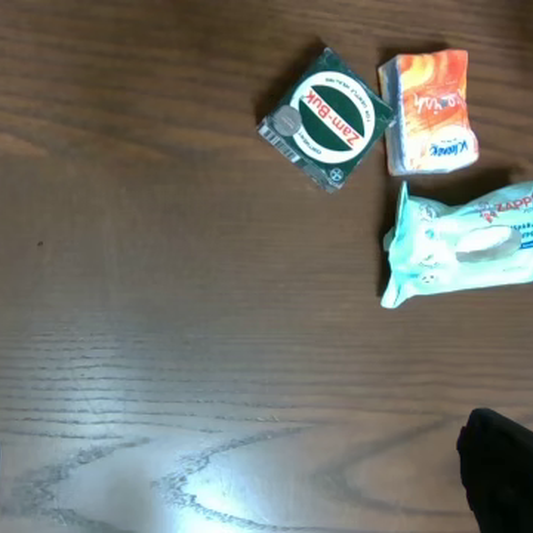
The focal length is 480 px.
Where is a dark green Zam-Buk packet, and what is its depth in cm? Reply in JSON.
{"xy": [327, 123], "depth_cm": 29.7}
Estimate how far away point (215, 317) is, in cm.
31.8
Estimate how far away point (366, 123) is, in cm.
30.0
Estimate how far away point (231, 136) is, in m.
0.312
